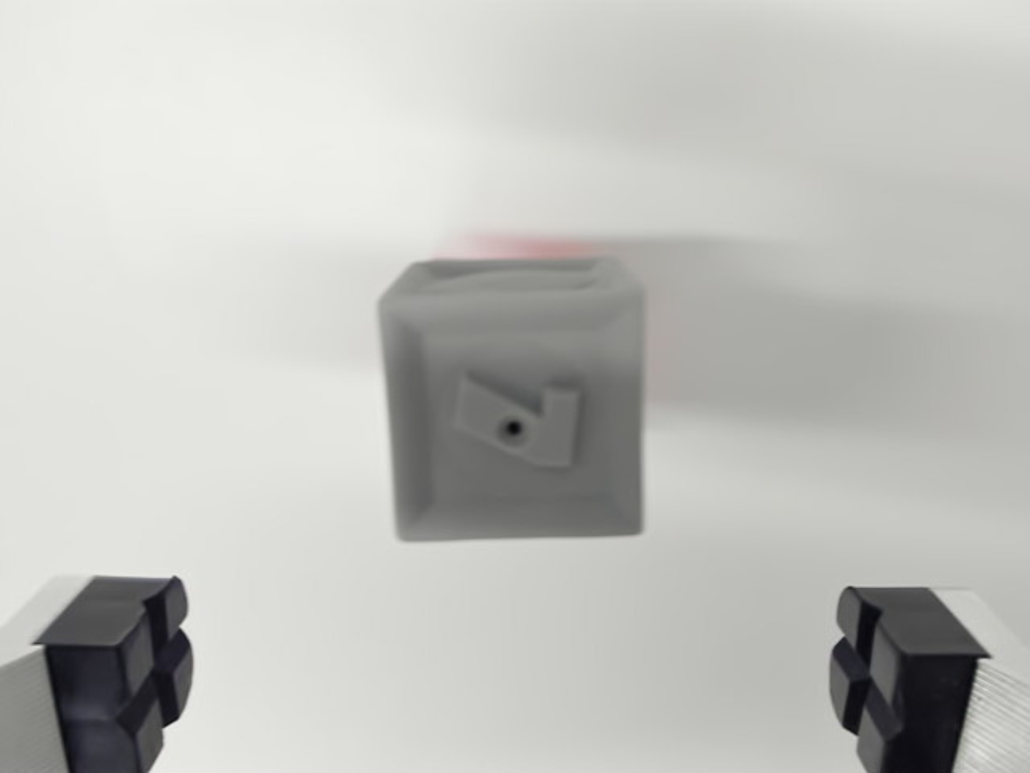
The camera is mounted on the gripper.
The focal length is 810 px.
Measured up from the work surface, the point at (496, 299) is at 10.3cm.
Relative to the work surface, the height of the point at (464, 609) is 0.0cm.
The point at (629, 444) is 10.5cm above the work surface.
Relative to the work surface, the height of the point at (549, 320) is 10.4cm.
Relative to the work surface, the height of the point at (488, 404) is 10.5cm.
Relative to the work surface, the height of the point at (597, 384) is 10.4cm.
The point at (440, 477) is 10.5cm above the work surface.
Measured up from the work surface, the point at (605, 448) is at 10.4cm.
